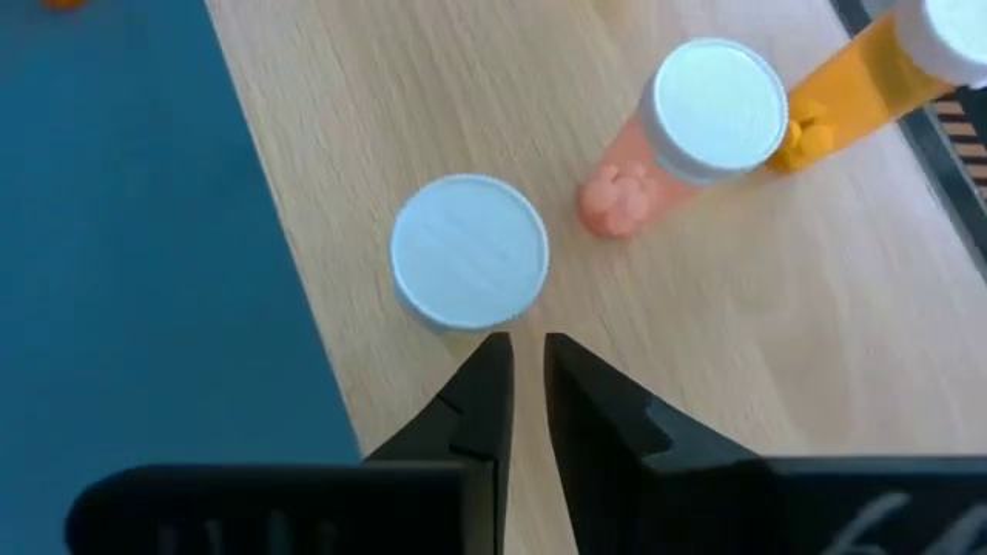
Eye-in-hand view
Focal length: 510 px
If I put my fingers on the left side of the pale pink bottle at (713, 107), from the camera's view, are they between the pale pink bottle at (713, 107) and the orange bottle at (864, 85)?
=> no
Turn this picture upside down. Is the white-capped bottle at (469, 252) then on the left or right of the pale pink bottle at (713, 107)?
=> right
Would a leftward swipe starting at the orange bottle at (864, 85), as seen by the camera, head toward the white-capped bottle at (469, 252)?
=> yes
To crop the orange bottle at (864, 85) out of the photo while keeping the white-capped bottle at (469, 252), which edge should you trim from: bottom or top?
=> top
